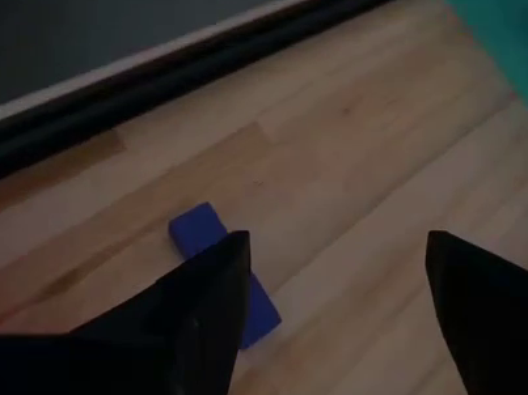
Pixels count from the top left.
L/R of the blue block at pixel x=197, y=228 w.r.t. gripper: Left.
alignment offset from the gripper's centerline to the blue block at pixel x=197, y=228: Left by 0.066 m and down by 0.044 m.
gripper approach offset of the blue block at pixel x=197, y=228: 0.105 m.
